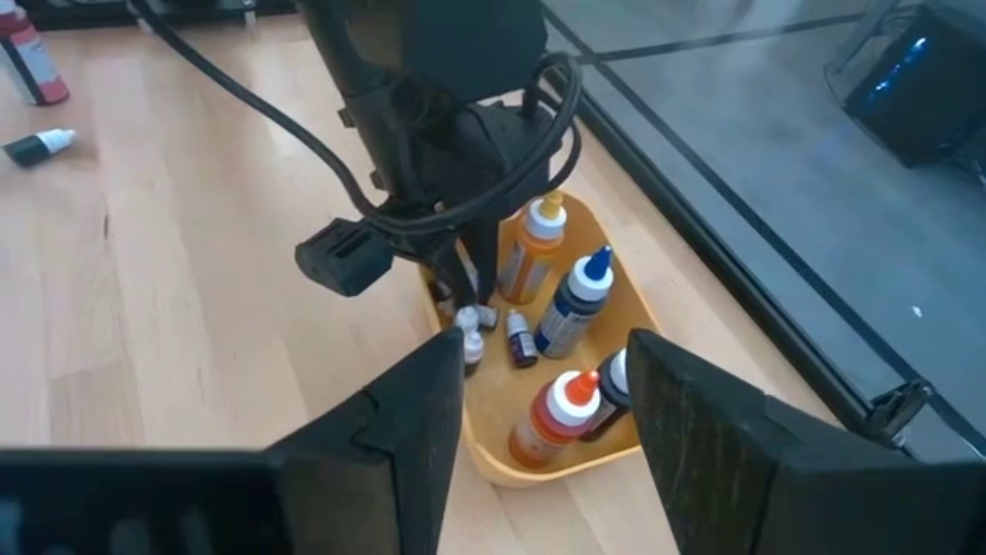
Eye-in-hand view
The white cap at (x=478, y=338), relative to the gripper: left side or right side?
left
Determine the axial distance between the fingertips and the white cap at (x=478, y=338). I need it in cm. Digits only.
21.4
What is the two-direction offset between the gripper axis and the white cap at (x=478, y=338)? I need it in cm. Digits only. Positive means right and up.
-2.0, -10.7
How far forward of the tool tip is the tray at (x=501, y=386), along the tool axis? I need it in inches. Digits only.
8.9
